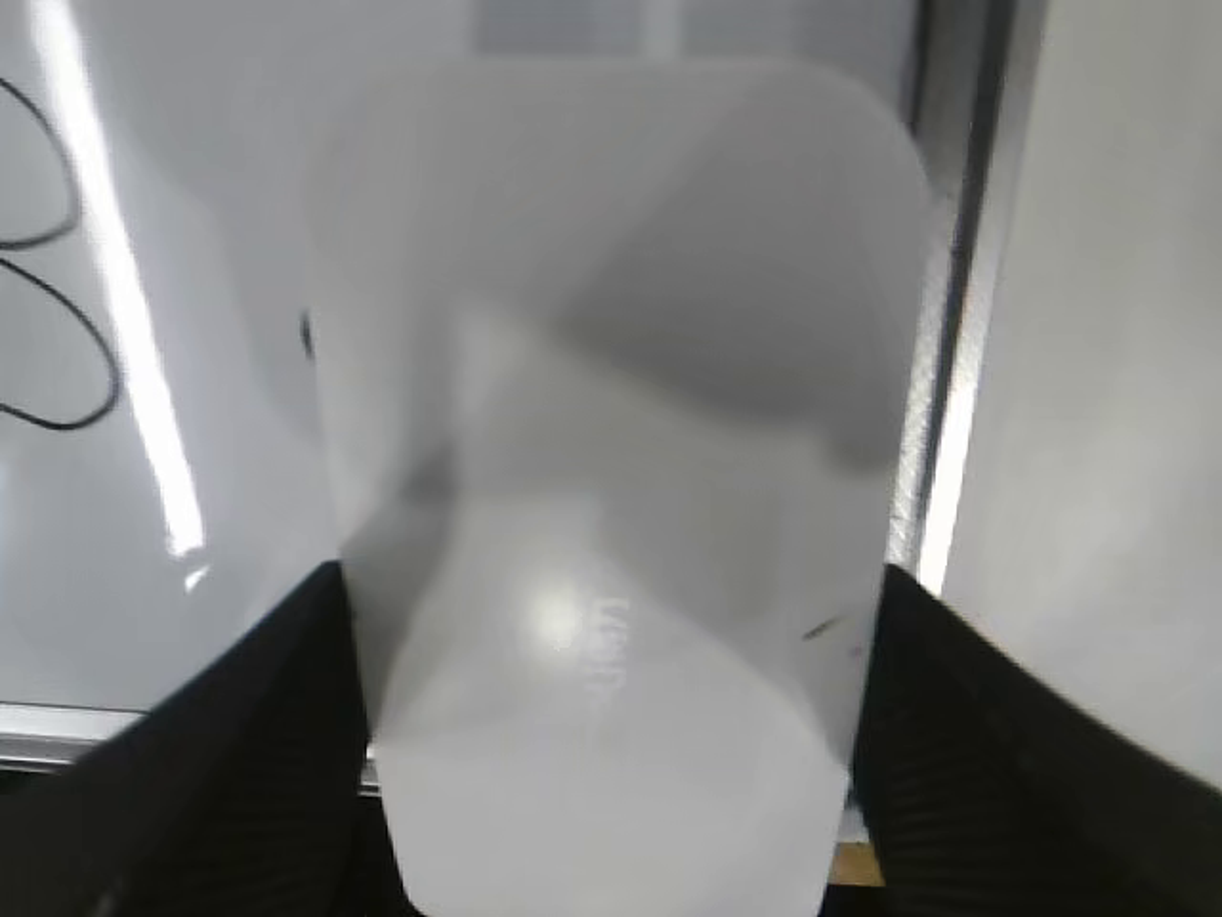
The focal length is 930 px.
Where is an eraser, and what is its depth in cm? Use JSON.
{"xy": [611, 480], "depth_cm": 9.6}
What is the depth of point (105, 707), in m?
0.230
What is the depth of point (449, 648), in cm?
10.7
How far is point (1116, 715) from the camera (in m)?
0.224
